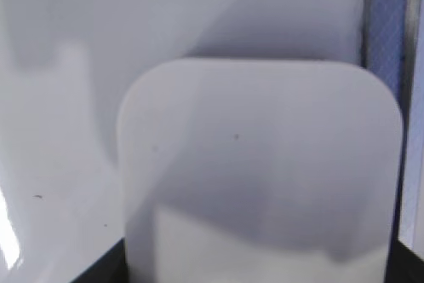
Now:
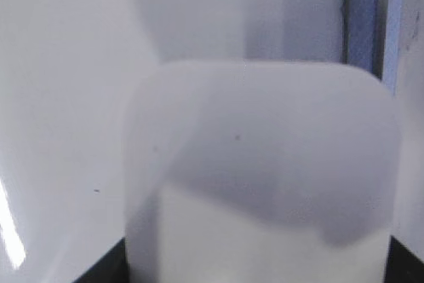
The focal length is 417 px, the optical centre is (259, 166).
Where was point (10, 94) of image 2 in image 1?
out of view
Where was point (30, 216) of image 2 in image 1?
out of view
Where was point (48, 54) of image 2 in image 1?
out of view
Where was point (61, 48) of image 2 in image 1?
out of view
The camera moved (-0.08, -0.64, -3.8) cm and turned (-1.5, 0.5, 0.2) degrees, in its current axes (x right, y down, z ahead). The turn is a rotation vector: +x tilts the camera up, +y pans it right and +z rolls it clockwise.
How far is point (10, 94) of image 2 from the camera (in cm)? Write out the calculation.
Same point in image 1: out of view, so can't triangulate
Depth by eye: about 14.4 cm
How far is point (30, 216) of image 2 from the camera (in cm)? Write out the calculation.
Same point in image 1: out of view, so can't triangulate
Depth by eye: about 16.6 cm
